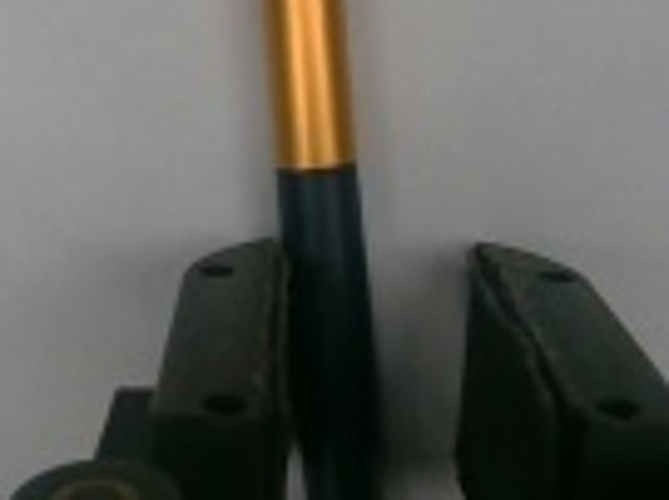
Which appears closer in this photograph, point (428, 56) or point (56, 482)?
point (56, 482)

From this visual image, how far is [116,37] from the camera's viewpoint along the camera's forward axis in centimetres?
10.1

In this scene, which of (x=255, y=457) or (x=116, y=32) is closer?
(x=255, y=457)

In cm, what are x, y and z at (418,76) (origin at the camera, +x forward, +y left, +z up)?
(10.3, -0.8, 1.6)

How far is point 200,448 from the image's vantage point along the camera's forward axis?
0.224 ft

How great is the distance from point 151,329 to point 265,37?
0.030 metres

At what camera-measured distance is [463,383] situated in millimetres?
94

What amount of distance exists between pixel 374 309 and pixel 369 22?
2.7 centimetres

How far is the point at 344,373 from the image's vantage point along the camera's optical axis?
92mm

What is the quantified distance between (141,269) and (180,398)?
37mm

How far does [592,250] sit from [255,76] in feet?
0.120

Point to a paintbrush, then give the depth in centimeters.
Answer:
(309,17), 9.7 centimeters

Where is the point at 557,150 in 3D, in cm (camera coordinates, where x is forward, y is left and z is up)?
(10.4, -2.1, 0.9)

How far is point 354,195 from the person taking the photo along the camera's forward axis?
101 millimetres

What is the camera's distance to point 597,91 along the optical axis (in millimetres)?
104

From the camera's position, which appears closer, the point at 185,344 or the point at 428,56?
the point at 185,344

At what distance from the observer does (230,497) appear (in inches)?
2.69

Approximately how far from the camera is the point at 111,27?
0.100m
